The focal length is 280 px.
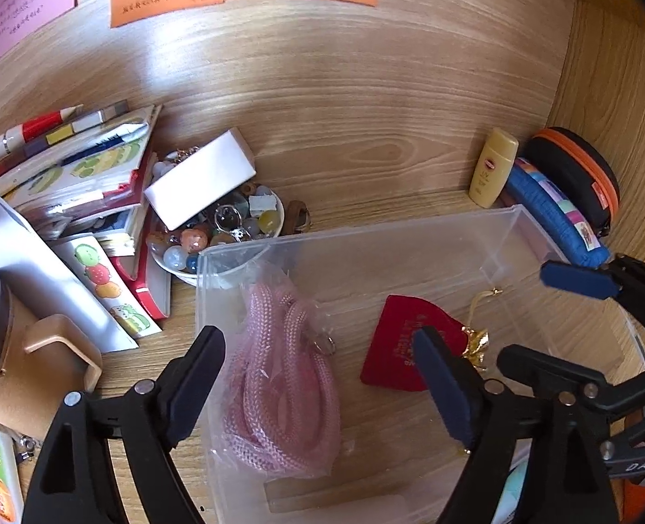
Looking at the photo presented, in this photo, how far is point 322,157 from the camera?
25.6 cm

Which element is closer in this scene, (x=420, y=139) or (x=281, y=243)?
(x=281, y=243)

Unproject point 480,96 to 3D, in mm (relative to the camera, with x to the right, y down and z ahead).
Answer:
(184, -190, 247)

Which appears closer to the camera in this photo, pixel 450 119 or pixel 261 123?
pixel 261 123

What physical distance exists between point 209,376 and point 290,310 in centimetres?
7.0

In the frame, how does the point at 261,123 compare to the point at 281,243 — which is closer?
the point at 281,243

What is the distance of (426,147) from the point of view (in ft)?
0.927

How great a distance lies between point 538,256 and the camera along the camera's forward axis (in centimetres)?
18.7

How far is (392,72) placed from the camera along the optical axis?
0.209 metres

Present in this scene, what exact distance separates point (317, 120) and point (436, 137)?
143 millimetres

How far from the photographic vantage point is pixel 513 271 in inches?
8.65

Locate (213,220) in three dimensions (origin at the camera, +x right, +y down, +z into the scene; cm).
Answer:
(-7.5, -2.8, 18.2)

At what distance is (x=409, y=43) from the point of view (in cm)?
18.8

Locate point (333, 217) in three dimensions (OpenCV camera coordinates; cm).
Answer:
(1.2, -4.7, 29.4)

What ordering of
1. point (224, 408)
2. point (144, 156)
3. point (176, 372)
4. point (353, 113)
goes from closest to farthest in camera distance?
1. point (176, 372)
2. point (224, 408)
3. point (144, 156)
4. point (353, 113)

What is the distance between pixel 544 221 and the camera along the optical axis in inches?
9.71

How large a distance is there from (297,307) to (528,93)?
0.396m

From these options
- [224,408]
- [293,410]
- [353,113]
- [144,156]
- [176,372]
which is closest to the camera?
[176,372]

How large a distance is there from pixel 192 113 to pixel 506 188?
1.173ft

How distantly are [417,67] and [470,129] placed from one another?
0.384 feet

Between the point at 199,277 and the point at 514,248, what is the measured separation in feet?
0.835

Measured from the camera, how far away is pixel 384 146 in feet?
0.877

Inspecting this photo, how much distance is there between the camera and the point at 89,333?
14.5cm
